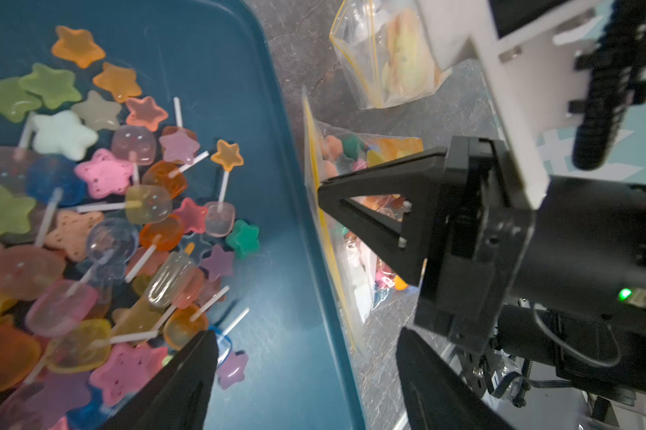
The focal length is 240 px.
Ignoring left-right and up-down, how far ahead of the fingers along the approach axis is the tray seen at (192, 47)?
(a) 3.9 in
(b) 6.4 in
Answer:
(b)
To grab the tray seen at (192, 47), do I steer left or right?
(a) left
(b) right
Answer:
(a)
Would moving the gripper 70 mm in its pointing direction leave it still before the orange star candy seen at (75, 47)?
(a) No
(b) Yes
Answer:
(b)
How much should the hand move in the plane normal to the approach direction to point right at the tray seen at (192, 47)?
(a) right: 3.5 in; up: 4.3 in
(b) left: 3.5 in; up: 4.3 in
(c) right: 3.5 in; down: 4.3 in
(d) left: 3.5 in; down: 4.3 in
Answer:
(b)
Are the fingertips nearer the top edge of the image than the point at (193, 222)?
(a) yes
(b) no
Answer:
(b)
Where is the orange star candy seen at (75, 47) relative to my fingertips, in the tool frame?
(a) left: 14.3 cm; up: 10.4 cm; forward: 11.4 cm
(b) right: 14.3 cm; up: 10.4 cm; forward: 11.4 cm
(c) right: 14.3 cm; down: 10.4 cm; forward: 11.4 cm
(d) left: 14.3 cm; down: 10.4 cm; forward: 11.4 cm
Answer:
(a)
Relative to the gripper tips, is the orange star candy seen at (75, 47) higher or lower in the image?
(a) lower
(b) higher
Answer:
(b)
